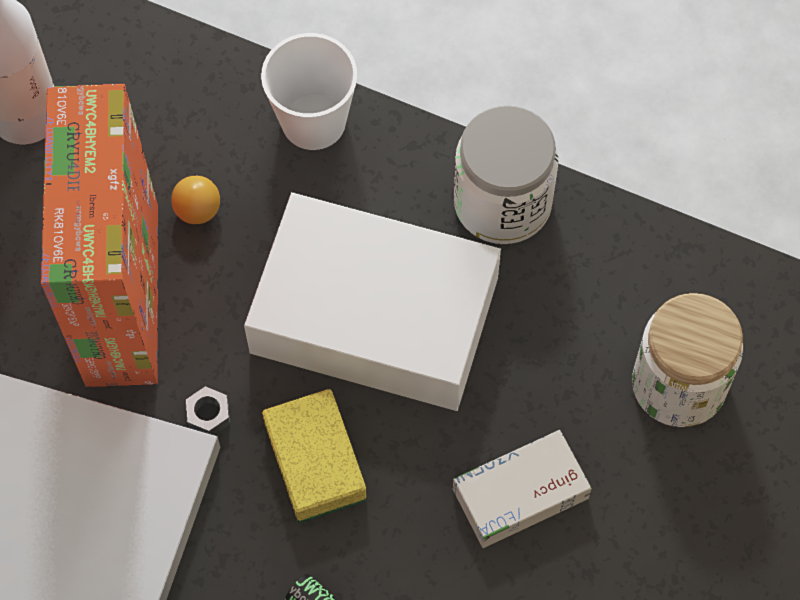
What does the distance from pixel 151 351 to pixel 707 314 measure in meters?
0.431

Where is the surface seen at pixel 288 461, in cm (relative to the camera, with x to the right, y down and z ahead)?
(-8.6, 12.4, 152.6)

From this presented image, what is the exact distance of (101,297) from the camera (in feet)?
4.658

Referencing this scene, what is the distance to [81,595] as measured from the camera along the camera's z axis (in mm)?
1491

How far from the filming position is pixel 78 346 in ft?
4.935

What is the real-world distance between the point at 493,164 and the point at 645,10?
3.331ft

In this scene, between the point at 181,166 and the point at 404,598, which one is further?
the point at 181,166

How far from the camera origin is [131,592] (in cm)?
149.2

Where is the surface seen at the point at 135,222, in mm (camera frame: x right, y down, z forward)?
(-198, -58, 1485)

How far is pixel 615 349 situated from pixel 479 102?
0.905 metres

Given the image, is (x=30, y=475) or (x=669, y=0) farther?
(x=669, y=0)

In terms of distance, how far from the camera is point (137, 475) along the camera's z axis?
1.528 meters

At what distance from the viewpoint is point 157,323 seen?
1.604 meters

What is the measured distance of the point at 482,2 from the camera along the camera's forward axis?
2507mm

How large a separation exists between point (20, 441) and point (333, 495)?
0.248 meters

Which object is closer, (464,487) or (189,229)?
(464,487)

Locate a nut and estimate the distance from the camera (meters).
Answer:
[201, 400], 1.569 meters

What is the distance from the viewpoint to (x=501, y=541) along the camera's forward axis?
1534 mm
